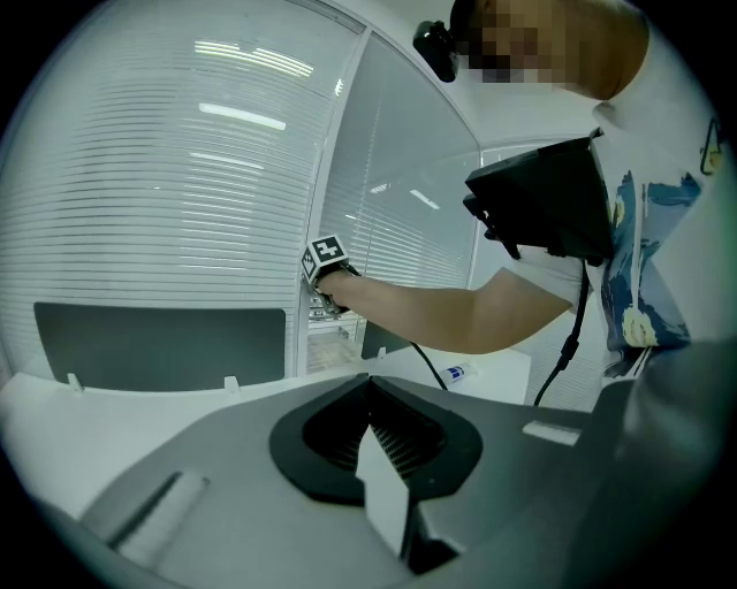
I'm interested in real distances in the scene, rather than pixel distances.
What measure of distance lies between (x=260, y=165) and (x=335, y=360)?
677 millimetres

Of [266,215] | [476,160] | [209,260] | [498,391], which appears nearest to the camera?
[209,260]

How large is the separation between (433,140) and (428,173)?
0.723 feet

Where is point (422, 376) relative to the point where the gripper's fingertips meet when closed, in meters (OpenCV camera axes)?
(0.201, 0.281, 0.515)

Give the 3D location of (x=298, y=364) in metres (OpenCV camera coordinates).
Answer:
(-0.228, 0.238, 0.522)

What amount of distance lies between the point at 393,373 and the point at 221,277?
647 millimetres

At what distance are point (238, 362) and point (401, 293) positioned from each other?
46.2 centimetres

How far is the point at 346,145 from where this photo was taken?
0.491 metres

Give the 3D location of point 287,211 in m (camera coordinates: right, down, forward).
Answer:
(-0.235, -0.233, 0.451)

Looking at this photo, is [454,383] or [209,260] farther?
[454,383]

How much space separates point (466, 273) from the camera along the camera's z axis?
1229 millimetres

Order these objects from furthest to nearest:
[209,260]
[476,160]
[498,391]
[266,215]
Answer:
[476,160] > [498,391] > [266,215] > [209,260]

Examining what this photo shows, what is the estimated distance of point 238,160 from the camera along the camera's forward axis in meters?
0.328

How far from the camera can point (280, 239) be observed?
46.0 centimetres

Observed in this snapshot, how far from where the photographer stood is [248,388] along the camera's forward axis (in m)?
0.405

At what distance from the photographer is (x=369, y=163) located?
557mm

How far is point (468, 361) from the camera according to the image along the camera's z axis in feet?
2.147

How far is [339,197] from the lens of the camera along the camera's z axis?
0.524 m

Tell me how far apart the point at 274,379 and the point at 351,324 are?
31.7cm

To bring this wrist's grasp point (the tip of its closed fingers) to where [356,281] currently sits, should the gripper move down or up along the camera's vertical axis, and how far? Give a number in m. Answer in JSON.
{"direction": "up", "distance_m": 0.072}

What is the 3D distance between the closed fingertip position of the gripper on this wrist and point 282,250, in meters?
0.476

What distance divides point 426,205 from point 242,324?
89.3cm

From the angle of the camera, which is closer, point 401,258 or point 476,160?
point 401,258

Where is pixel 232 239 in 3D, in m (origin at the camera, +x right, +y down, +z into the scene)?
(-0.356, -0.135, 0.376)

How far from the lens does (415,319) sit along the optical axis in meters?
0.252

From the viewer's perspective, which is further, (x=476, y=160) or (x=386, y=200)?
(x=476, y=160)

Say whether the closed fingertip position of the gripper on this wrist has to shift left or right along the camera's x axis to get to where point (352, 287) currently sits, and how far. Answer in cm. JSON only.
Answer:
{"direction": "left", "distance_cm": 3.6}
